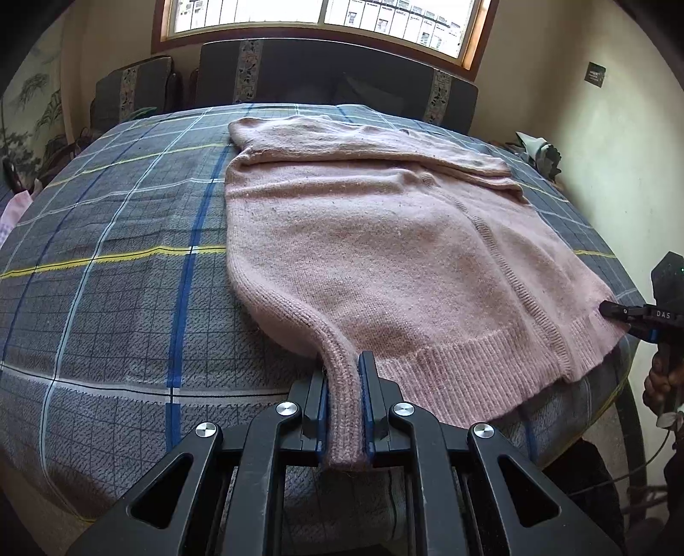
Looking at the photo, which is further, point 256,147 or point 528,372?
point 256,147

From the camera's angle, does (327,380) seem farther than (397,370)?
No

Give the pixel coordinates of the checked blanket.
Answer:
(107, 278)

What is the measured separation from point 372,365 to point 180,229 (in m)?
0.187

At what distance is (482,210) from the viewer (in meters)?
0.280

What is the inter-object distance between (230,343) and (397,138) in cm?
37.7

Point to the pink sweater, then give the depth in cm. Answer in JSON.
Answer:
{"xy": [384, 256], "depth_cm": 19.0}

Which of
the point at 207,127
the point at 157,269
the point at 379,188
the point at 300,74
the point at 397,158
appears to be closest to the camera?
the point at 157,269

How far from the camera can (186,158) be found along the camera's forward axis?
0.886 ft

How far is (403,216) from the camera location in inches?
8.62

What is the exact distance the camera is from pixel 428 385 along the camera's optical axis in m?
0.131

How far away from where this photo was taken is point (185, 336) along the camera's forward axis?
0.131m

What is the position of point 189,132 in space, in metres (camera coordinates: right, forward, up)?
(-0.268, 0.340, 0.274)

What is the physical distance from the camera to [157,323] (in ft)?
0.432

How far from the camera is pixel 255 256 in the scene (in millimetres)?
168

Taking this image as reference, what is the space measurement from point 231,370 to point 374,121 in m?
0.574

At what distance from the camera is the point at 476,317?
16.6cm

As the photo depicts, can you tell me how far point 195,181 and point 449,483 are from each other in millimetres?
308

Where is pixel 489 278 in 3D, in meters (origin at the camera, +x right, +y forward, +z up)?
(0.116, 0.187, 0.009)
